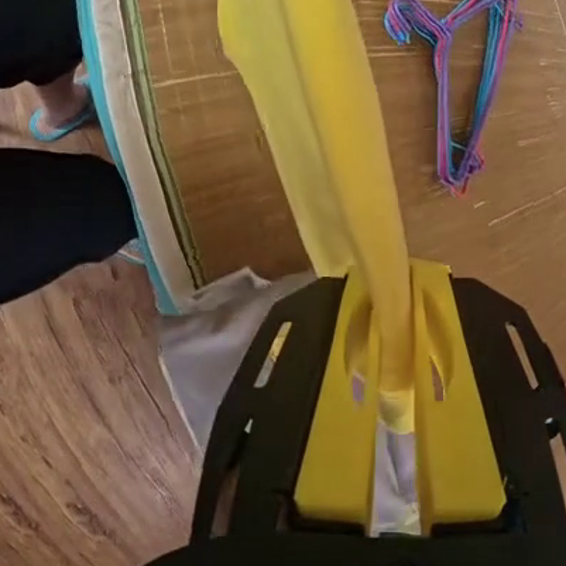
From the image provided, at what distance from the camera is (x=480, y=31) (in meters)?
0.588

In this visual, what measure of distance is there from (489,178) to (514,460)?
0.691 meters

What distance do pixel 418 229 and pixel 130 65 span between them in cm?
46.0

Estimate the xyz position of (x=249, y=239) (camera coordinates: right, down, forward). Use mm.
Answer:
(-43, -54, 494)

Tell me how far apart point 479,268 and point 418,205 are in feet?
0.566

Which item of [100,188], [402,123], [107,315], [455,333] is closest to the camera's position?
[455,333]

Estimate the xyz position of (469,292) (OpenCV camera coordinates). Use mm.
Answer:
(48, 3, 94)

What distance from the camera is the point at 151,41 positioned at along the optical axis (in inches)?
16.66

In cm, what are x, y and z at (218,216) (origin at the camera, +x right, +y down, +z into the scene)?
(-7.9, -7.8, 47.6)

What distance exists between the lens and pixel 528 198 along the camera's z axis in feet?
2.191

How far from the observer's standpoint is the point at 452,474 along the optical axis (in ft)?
0.195

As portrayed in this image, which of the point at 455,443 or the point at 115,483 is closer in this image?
the point at 455,443

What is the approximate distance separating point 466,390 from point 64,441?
111.8 centimetres

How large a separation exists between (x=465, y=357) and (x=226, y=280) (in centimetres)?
40.9

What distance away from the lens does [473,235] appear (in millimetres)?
624

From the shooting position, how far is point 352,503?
0.060 meters

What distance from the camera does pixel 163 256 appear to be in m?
0.463

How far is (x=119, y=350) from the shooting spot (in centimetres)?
95.6

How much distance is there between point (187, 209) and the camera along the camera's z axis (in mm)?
463

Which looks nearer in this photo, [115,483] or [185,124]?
[185,124]

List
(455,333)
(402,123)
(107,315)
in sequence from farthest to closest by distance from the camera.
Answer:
1. (107,315)
2. (402,123)
3. (455,333)

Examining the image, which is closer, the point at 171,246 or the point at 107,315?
the point at 171,246

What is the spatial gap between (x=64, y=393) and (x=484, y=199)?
1043 mm
